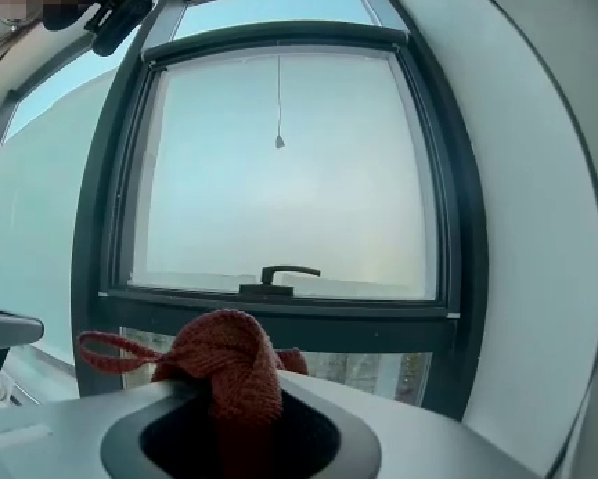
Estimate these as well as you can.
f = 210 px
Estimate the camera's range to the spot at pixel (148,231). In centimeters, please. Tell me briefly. The depth of the spot at pixel (148,231) is 47 cm.
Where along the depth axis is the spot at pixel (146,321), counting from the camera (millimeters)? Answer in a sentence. Relative to the camera, the spot at pixel (146,321) sits at a depth of 371 mm.
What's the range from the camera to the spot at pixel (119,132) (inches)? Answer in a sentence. The spot at pixel (119,132) lies at roughly 17 in from the camera.
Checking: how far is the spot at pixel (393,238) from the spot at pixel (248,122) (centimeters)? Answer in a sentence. The vector from the spot at pixel (393,238) to the spot at pixel (248,122) has a length of 48 cm.
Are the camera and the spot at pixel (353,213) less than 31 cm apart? No.
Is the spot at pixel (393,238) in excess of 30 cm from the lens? Yes.
